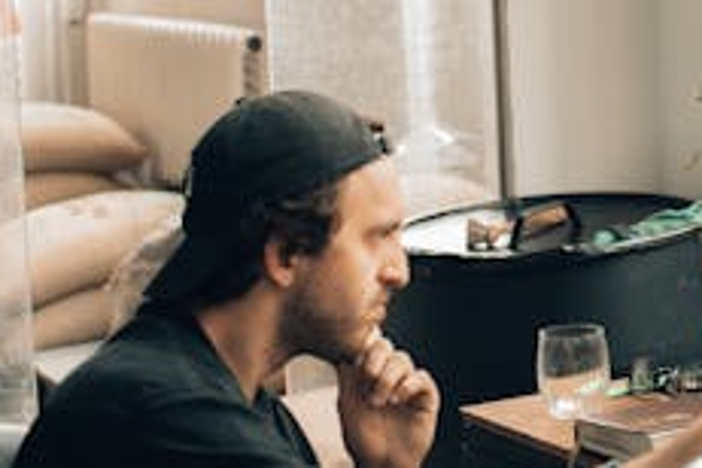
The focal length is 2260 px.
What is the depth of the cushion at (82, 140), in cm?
599.2
